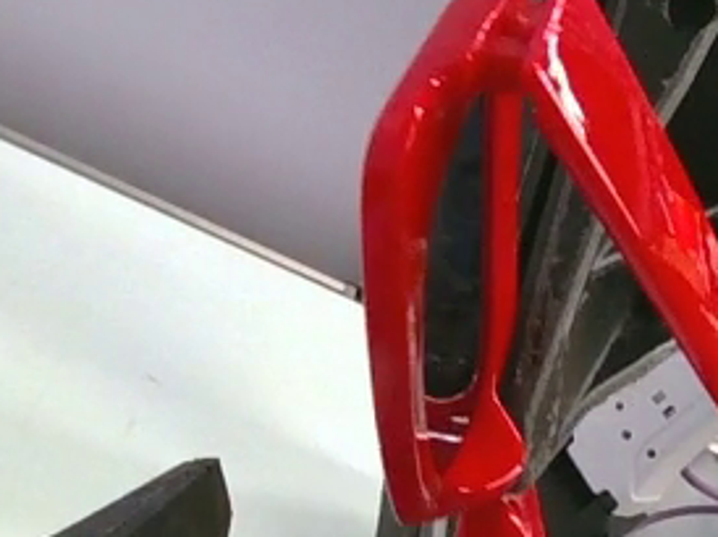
- How far from pixel (116,344) is pixel (17,113)?
A: 15.1 cm
B: 25.1 cm
- B: 25.1 cm
- need distance pixel (179,161) to pixel (391,14)
A: 47.7 cm
B: 227.3 cm
C: 21.8 cm
D: 104.1 cm
- C: 21.8 cm
- Would you say pixel (17,113) lies more than 60 cm from where the camera is?
A: Yes
B: No
- A: Yes
- Is the gap between the camera and pixel (116,344) smaller than 100 cm?
A: Yes
B: No
- A: Yes
